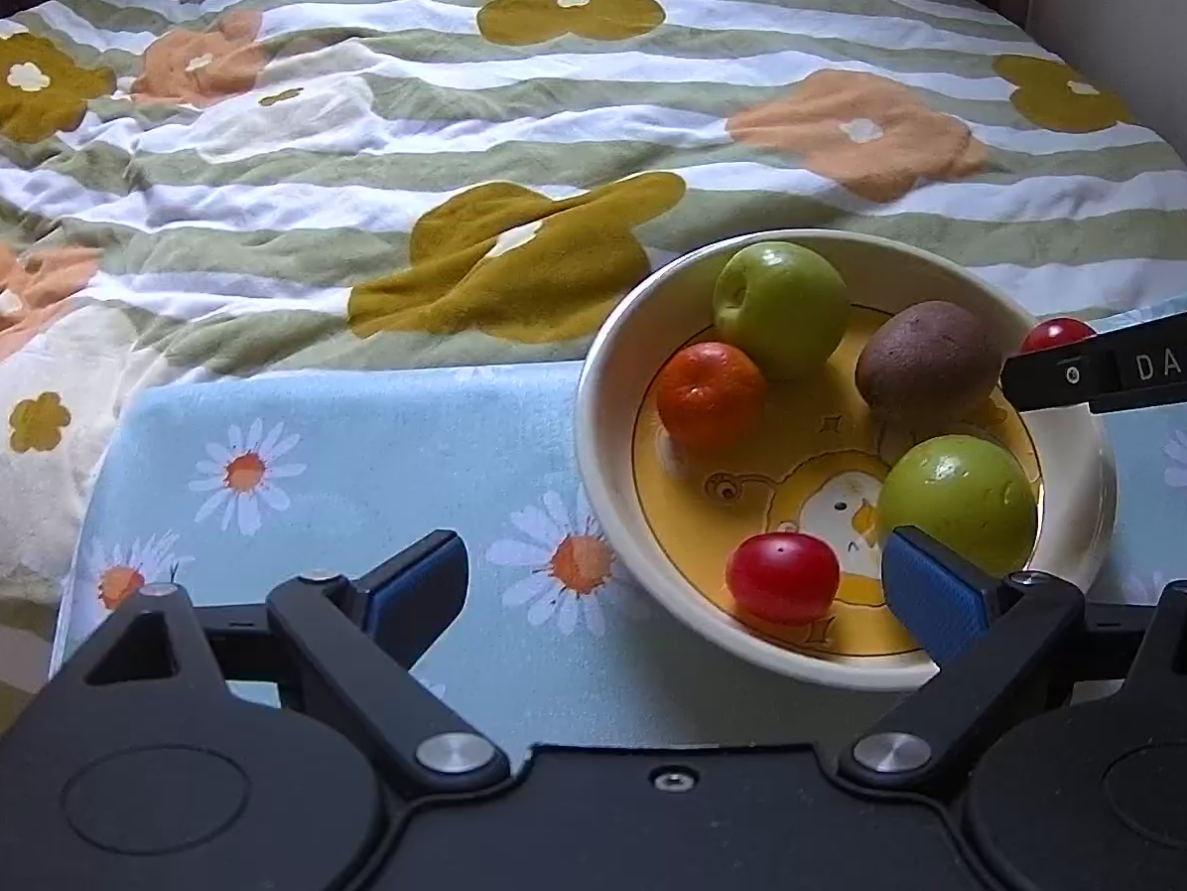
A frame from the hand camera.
Query: If this photo were turned upside down, would the mandarin located at <711, 392> show up to the left or right of the brown kiwi?
Result: right
Query: Which side of the frame, left or right, would you cut away to lose the brown kiwi while keeping the mandarin located at <711, 392>?
Result: right
